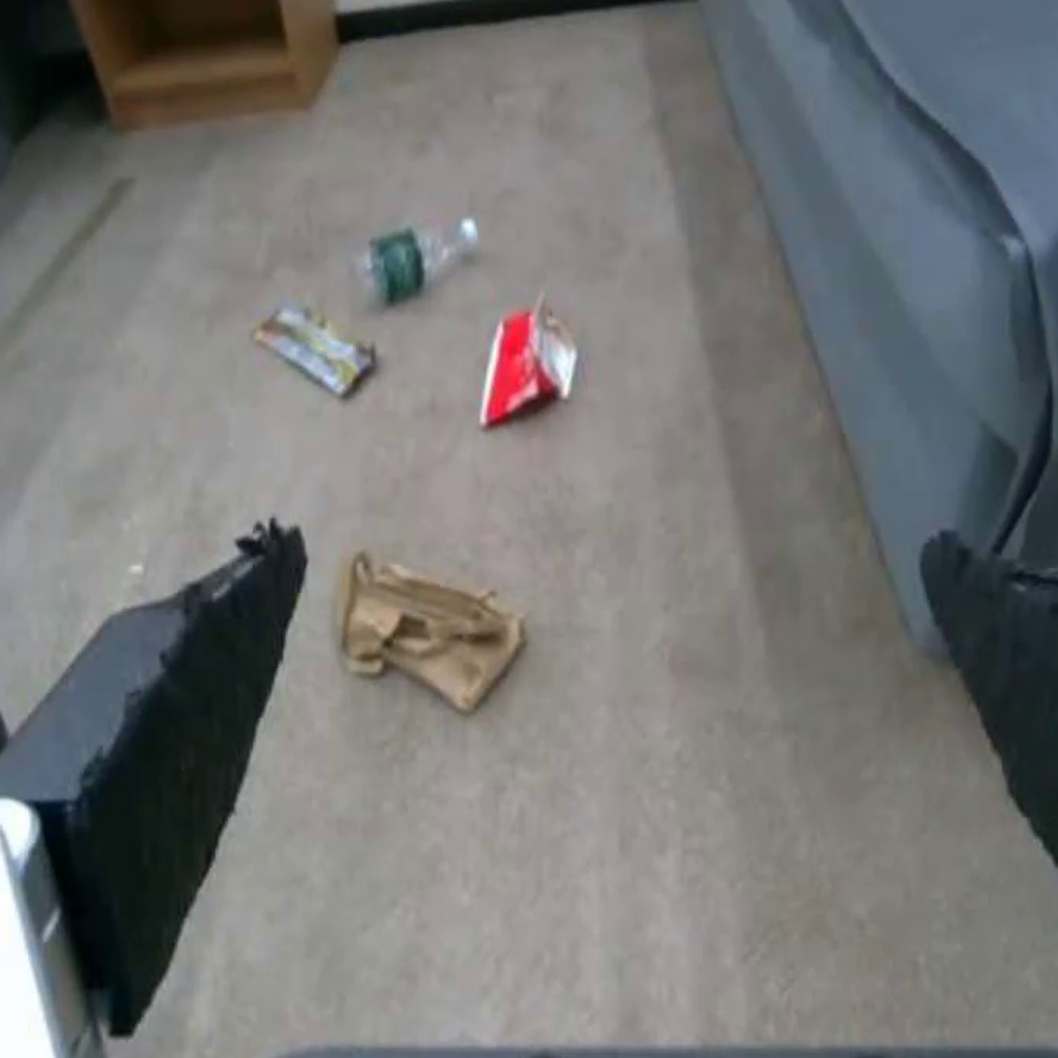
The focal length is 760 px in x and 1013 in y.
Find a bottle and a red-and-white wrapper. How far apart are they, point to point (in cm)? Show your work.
Bottle: at (404, 261), depth ≈ 99.3 cm
Red-and-white wrapper: at (534, 355), depth ≈ 86.2 cm
Gap in the image plane ≈ 20.9 cm
Depth gap = 99.3 - 86.2 = 13.1 cm
Total distance = √(gap in the image plane² + depth gap²) = √(20.9² + 13.1²) = 24.7 cm
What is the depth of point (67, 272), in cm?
116.9
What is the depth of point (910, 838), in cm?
52.8
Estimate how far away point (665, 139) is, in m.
1.260
